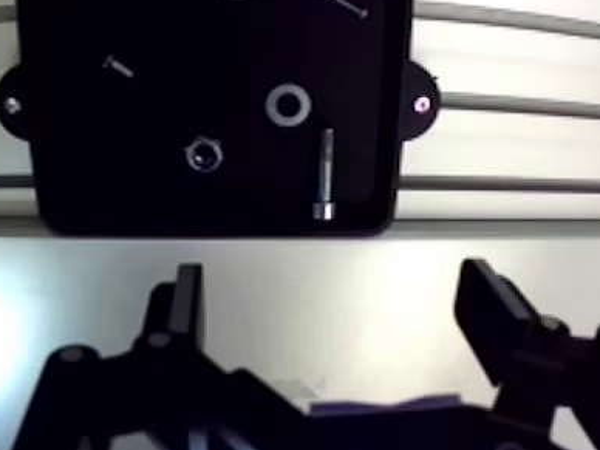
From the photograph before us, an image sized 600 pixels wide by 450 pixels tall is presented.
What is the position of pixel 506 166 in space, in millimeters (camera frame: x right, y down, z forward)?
(126, -35, 344)

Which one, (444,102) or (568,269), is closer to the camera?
(444,102)

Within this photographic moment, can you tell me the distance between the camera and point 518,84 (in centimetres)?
32.2

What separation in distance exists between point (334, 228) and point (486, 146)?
10.3cm

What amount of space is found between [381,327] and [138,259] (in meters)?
0.159

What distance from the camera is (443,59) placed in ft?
1.025

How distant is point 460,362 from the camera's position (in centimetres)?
39.8

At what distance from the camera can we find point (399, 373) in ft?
1.297

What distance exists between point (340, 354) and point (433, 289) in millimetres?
74

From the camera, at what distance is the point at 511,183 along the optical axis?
13.92 inches

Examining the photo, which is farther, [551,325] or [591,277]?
[591,277]

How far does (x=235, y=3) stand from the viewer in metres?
0.284

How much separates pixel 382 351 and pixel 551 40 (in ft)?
0.731

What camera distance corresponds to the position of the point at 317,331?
0.374 m

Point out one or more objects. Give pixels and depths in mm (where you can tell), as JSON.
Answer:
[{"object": "short screw", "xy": [119, 65], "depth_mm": 287}, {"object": "ring washer", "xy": [291, 104]}, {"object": "black tray", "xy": [88, 149], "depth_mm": 302}, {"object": "long thin screw", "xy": [342, 0], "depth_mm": 286}, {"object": "nut", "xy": [201, 153], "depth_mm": 313}]

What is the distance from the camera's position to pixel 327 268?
0.354m

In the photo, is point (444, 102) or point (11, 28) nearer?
point (11, 28)

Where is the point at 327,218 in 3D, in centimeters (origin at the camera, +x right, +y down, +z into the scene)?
(1.5, -0.3, 33.5)
